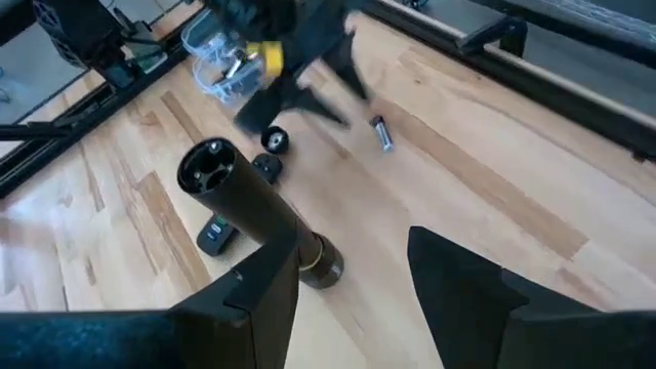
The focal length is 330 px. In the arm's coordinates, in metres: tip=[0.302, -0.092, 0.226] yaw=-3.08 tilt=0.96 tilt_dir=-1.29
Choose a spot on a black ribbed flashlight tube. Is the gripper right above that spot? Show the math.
Black ribbed flashlight tube: pixel (219, 178)
Going straight down, the gripper lands at: (413, 338)
Gap right in the picture ≈ -0.078 m
Gap up in the picture ≈ 0.054 m
Picture right, in the arm's axes = (cos(yaw), sin(yaw)) = (cos(-3.08), sin(-3.08)) = (-0.998, -0.062)
Picture up, in the arm's axes = (-sin(yaw), cos(yaw)) = (0.062, -0.998)
Move = gap right × picture right + gap up × picture up = -0.078 × (-0.998, -0.062) + 0.054 × (0.062, -0.998) = (0.081, -0.049) m
New position = tip + move = (0.302, -0.092) + (0.081, -0.049) = (0.383, -0.141) m
Length of the move = √(0.081² + (-0.049)²) = 0.095 m
Lined up (within 0.02 m)? 0.095 ≥ 0.02, so no
